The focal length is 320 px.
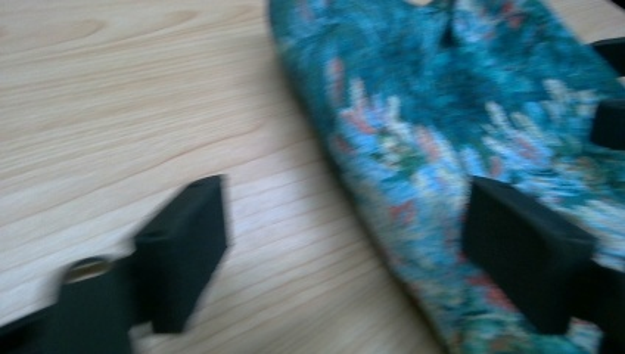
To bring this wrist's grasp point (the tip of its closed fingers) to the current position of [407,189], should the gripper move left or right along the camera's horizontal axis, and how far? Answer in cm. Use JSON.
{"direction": "right", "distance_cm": 2.7}

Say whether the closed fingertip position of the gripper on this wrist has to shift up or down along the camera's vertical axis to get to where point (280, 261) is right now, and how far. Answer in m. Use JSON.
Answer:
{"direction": "down", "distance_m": 0.025}

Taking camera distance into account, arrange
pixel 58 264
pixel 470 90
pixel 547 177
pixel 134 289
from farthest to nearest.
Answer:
pixel 470 90 → pixel 547 177 → pixel 58 264 → pixel 134 289

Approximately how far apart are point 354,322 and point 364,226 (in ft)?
0.129

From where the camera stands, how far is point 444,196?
0.410ft

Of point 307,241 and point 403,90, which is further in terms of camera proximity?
point 403,90

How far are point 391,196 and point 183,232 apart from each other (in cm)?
8.0

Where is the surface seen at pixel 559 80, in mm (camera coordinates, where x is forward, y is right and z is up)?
(185, 144, 57)

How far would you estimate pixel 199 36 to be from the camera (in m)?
0.182

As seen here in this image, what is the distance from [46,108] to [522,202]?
17.7cm

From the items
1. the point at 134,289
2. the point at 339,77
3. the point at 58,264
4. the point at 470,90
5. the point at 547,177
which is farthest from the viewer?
the point at 470,90

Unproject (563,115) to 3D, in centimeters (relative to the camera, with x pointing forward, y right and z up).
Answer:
(17.8, 14.1, 3.5)

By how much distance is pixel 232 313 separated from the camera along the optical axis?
0.356 ft

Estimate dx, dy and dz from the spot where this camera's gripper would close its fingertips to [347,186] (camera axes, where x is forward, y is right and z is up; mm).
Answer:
(34, 6, 3)

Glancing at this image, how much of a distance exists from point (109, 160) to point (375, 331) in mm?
123

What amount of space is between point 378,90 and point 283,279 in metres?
0.094

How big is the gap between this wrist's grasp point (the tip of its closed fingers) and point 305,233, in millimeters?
26

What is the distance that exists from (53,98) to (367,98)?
0.138 metres

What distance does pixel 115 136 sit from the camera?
13.5cm

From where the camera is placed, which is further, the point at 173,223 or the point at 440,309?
the point at 440,309

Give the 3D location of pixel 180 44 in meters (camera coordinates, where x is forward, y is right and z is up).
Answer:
(0.174, -0.072, 0.072)

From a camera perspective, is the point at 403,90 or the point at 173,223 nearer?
the point at 173,223

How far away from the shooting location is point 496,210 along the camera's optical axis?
0.250ft

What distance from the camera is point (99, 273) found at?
5.6cm

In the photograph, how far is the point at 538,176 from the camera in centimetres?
15.7

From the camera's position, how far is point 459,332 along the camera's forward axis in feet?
0.354

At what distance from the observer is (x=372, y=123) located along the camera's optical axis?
0.140 metres
